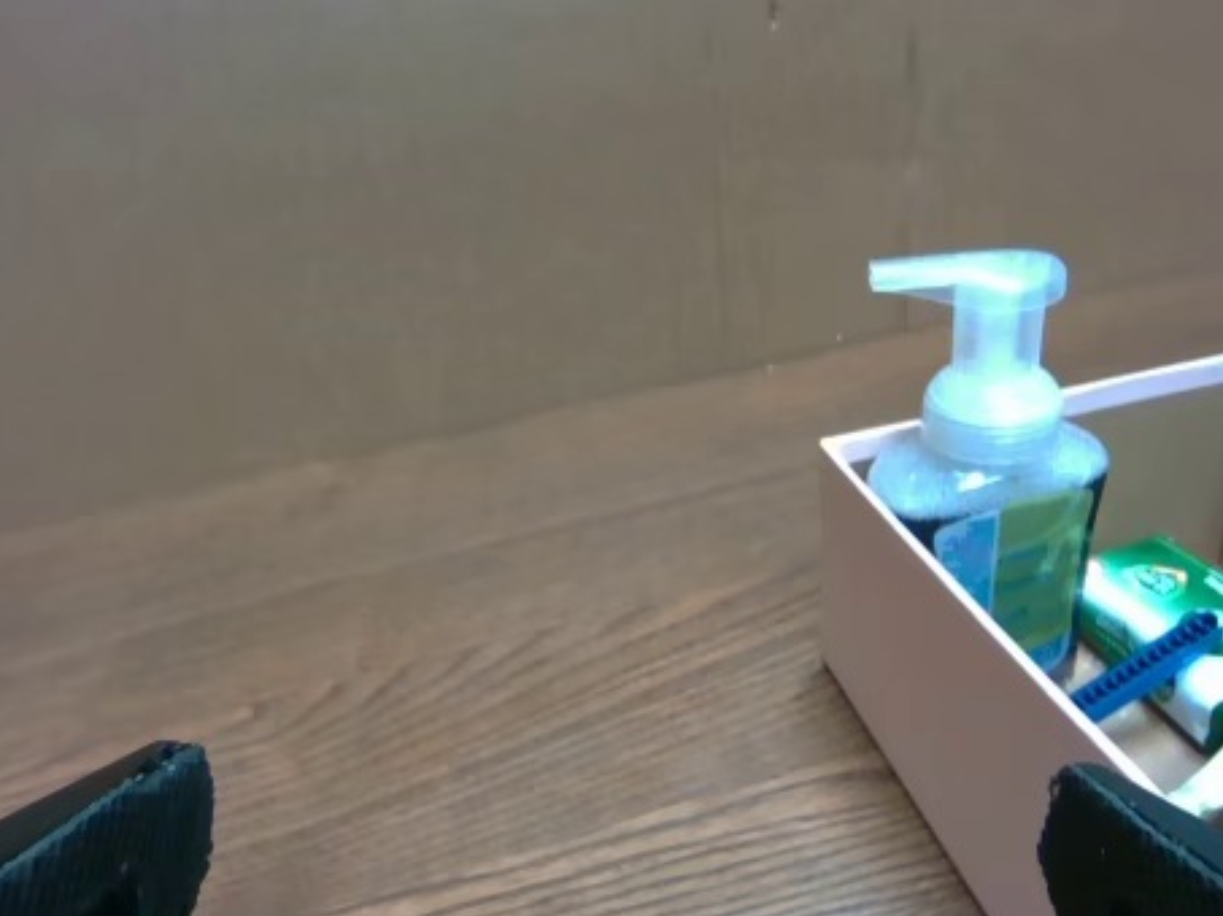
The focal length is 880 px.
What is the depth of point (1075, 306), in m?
0.672
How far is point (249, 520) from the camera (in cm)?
54.9
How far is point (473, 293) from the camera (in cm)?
58.5
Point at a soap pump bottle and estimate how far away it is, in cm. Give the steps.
Position in the image: (989, 479)
Opposite edges: (876, 461), (1108, 464)
Size in pixels = √((1108 − 876)² + (464 − 461)²) = 232 px
Actual size ≈ 7.6 cm
Distance = focal length × actual size / size in pixels = 880 × 7.6 / 232 = 28.8 cm
